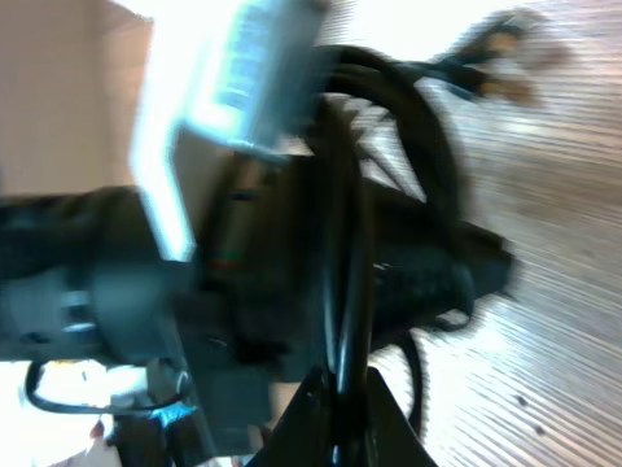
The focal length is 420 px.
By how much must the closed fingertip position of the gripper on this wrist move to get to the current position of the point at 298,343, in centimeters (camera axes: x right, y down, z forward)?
(-1.1, -0.8, 0.8)

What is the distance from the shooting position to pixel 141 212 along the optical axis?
0.424ft

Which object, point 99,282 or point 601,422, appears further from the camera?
point 601,422

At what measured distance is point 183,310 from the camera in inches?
3.68

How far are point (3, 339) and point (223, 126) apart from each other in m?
0.097

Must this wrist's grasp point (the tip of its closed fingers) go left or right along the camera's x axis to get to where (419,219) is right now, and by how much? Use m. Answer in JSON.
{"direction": "right", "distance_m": 0.025}

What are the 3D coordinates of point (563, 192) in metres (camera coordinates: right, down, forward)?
(0.122, -0.020, 0.192)

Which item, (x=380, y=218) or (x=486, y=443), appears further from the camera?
(x=486, y=443)

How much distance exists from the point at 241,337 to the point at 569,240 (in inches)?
6.72

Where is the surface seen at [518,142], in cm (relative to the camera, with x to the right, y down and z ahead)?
(10.7, -4.7, 20.6)

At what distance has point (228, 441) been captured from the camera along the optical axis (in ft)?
0.380

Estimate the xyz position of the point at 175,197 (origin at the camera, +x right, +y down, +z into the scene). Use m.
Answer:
(-0.031, -0.008, 0.100)

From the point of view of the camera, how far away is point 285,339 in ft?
0.333

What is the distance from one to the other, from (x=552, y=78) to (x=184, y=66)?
0.581 feet

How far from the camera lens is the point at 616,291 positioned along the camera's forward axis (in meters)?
0.180

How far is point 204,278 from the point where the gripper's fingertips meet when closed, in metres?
0.041

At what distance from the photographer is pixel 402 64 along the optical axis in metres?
0.258

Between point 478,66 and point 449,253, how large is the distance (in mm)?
140

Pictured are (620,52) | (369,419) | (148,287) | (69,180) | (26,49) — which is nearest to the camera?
(369,419)

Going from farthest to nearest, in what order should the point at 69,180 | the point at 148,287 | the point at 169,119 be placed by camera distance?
1. the point at 69,180
2. the point at 148,287
3. the point at 169,119

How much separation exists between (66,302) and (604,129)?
0.215 m

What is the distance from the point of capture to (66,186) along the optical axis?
0.856 meters

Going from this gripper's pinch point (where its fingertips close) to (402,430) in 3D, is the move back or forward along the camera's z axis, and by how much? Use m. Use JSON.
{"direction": "back", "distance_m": 0.031}

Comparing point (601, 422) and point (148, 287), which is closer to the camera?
point (148, 287)

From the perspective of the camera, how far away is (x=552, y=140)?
19.2 cm

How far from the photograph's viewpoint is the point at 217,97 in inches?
3.44

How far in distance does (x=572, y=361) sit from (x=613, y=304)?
38mm
